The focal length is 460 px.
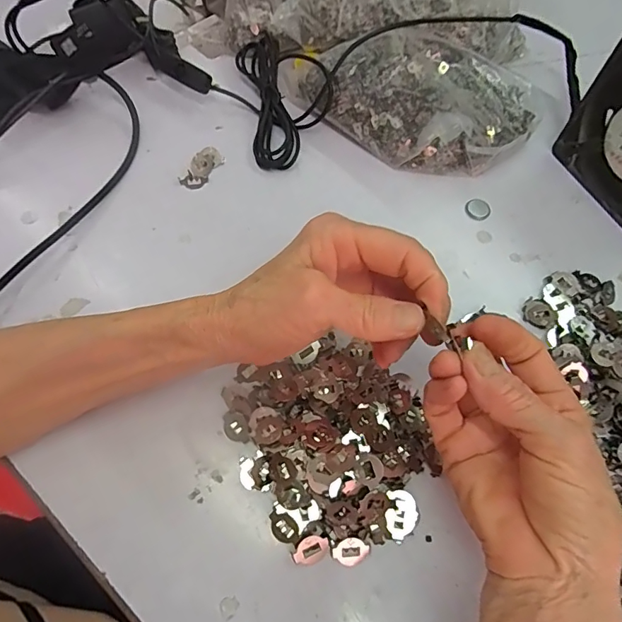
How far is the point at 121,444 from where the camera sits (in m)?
0.271

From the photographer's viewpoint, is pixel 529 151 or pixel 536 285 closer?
pixel 536 285

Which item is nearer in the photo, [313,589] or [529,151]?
[313,589]

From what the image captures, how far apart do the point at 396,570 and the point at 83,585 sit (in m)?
0.308

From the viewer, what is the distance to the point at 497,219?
37.0cm

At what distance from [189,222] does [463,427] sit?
24.5cm

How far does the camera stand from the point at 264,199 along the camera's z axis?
37.4 cm

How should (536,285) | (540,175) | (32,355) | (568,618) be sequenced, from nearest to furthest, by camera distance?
(568,618), (32,355), (536,285), (540,175)

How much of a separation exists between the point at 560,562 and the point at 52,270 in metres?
0.345

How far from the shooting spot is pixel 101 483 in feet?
0.860

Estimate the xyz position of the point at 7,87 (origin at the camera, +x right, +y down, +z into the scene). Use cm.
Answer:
(-24.6, -18.0, 38.8)

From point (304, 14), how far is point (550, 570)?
426mm

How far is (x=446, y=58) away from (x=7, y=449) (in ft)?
1.361

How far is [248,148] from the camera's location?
0.392 m

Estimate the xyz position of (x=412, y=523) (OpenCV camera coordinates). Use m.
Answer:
(0.057, 0.121, 0.256)

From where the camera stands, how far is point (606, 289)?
34.0cm

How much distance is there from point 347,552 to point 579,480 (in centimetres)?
12.9

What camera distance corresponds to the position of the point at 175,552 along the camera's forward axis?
0.249 meters

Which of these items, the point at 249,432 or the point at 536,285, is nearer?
the point at 249,432

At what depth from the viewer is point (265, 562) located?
247 millimetres

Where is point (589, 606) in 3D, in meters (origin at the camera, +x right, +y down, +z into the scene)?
(0.109, 0.116, 0.175)

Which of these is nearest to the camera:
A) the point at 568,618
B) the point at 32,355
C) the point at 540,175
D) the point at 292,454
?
the point at 568,618

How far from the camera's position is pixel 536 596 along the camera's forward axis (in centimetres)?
18.1
